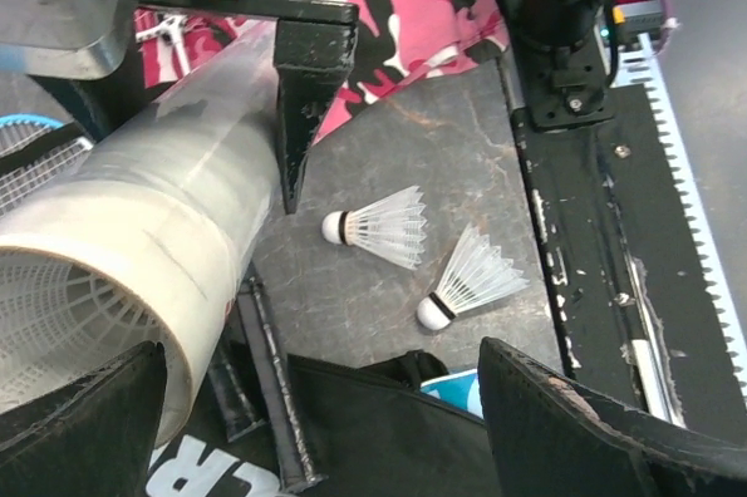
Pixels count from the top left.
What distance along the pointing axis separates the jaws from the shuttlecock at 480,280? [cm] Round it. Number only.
17
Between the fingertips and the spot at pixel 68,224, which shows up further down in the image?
The fingertips
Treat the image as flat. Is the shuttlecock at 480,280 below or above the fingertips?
Above
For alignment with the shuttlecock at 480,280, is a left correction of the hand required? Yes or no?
No
